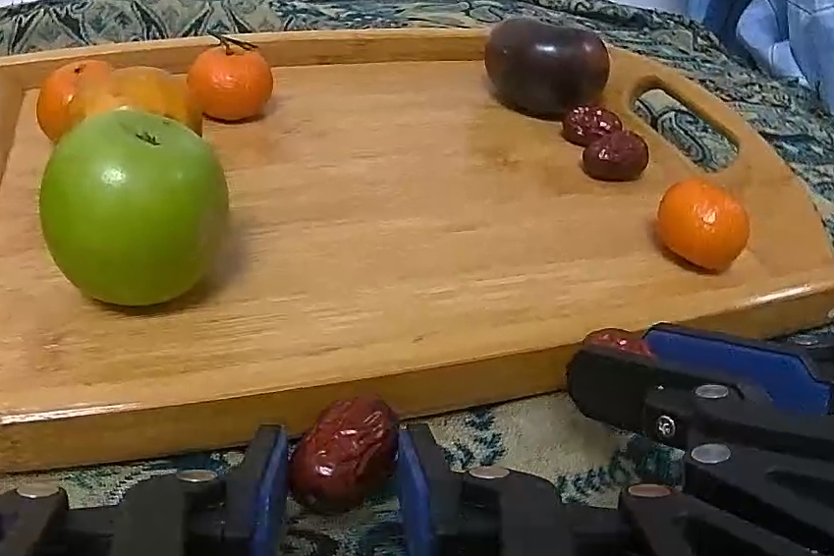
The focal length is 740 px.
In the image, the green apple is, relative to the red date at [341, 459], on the left.
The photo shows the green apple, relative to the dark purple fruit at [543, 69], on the left.
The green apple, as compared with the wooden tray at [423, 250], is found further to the left in the image.
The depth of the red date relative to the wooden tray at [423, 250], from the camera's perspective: closer.
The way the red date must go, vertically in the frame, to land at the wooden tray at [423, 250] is up.
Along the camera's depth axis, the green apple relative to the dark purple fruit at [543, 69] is closer.
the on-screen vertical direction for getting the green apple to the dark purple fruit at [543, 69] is up
